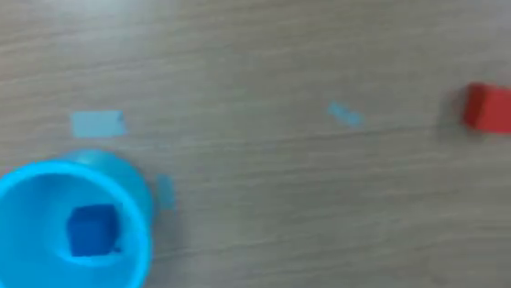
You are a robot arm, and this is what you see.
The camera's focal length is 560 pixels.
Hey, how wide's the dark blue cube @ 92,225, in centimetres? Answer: 3.5 centimetres
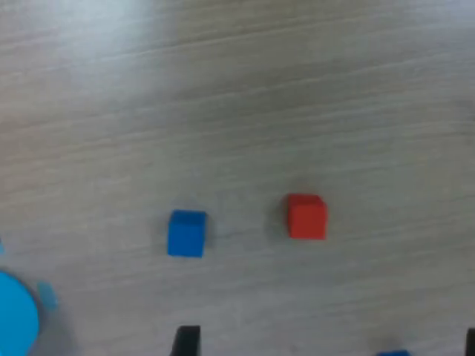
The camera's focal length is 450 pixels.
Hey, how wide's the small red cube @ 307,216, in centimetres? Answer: 2.7 centimetres
